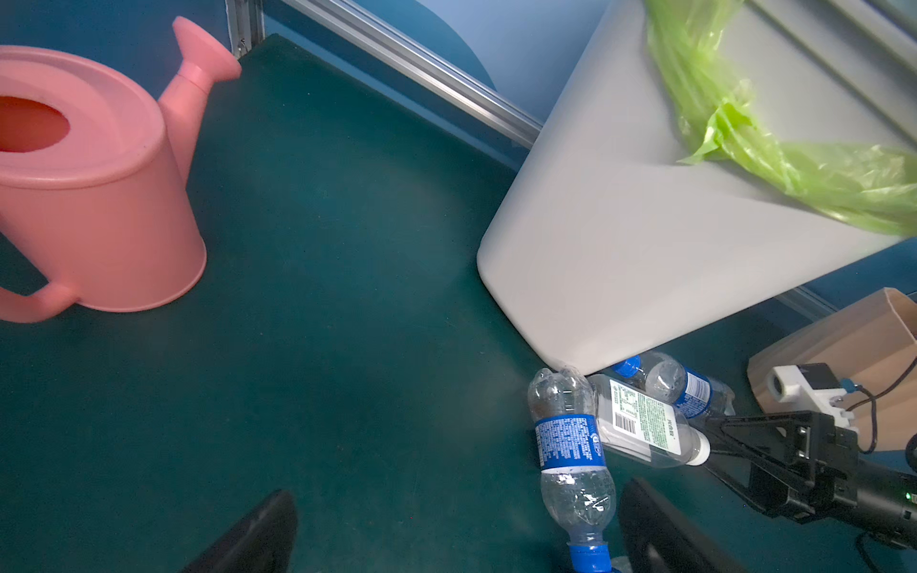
Which way should you move, and how far in each direction, so you point directly at the pink watering can at pixel (97, 148)?
a: right: 17.8cm / down: 8.7cm b: right: 17.8cm / up: 8.7cm c: left: 17.8cm / down: 8.7cm d: left: 17.8cm / up: 8.7cm
d: left: 17.8cm / up: 8.7cm
How deep is the blue-capped bottle at pixel (578, 484) relative to the fingertips, in the gripper's pointing direction?
a: 12.0cm b: 8.1cm c: 17.9cm
a: 12.0cm
How far does the blue-capped bottle at pixel (578, 484) sit to either side of the jaws?
a: right: 10.9cm b: left: 10.9cm
a: right: 10.9cm
The white label at pixel (645, 416) - right of the hand or not?
a: No b: Yes
b: Yes
would 9.2cm of forward travel leave the gripper short of the white label at pixel (645, 416)
a: Yes b: No
a: Yes
Advance the TCP 9.6cm along its approach direction: would it remain short of the pink watering can at pixel (97, 148)?
a: Yes b: No
a: Yes
